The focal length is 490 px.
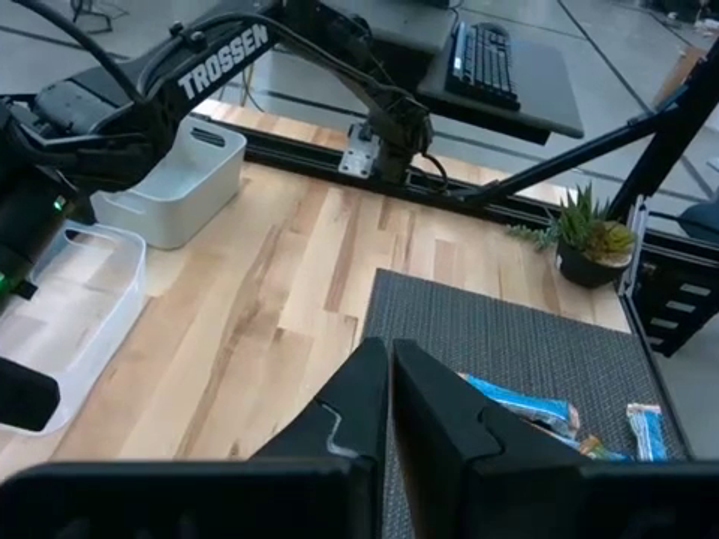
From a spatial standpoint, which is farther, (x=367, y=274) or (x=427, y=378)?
(x=367, y=274)

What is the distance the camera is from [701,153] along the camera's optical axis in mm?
3319

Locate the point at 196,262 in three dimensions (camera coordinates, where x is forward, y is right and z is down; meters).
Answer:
(0.588, -0.199, -0.008)

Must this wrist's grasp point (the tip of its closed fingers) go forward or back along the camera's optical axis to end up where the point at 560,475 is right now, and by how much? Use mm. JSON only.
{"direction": "back", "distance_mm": 71}

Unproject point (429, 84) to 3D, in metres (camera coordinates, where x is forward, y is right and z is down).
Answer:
(1.023, 0.145, -0.387)

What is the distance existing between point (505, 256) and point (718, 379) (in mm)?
1633

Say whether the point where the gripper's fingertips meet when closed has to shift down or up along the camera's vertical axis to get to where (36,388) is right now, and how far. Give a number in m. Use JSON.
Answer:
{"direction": "down", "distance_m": 0.041}

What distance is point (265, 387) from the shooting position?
0.48m

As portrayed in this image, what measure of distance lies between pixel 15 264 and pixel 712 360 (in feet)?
7.54

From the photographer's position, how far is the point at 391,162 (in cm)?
75.8

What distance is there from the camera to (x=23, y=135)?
10.36 inches

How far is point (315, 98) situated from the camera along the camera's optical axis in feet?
9.85

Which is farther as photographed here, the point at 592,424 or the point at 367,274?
the point at 367,274

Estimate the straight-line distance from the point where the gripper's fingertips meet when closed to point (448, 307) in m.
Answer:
0.52

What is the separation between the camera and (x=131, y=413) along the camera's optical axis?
1.410ft

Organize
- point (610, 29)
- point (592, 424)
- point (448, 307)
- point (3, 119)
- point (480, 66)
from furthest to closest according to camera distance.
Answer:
1. point (610, 29)
2. point (480, 66)
3. point (448, 307)
4. point (592, 424)
5. point (3, 119)

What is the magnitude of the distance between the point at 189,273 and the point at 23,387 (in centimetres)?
34.5

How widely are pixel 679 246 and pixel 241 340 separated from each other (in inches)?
28.65

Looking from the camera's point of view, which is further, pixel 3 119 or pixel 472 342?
pixel 472 342

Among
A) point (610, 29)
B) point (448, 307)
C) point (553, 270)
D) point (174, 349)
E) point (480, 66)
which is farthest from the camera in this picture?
point (610, 29)

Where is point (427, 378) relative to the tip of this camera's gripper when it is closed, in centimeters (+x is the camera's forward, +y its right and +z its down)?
(-2.6, 0.5, -0.1)

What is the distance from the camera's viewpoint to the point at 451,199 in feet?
2.56

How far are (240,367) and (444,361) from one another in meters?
0.23

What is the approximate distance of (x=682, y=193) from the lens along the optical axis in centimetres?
283.2

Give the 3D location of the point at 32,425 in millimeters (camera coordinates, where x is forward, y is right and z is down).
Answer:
(242, -169, 81)

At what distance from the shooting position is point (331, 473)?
0.04 metres

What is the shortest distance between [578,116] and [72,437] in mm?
1056
